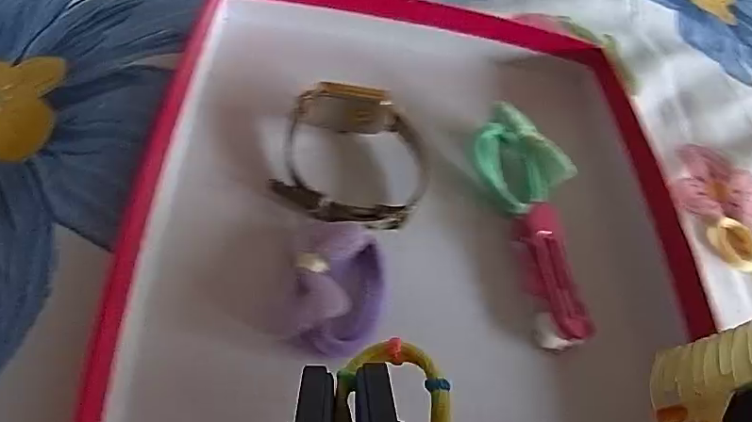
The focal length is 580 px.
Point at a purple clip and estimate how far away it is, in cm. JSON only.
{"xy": [341, 271], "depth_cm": 19.7}
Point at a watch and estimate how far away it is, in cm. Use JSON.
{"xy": [335, 105], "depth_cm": 23.7}
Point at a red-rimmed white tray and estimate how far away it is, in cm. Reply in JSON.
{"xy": [189, 373], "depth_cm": 17.5}
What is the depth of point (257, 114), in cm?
24.4
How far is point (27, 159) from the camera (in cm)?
21.8
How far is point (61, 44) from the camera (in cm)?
26.2
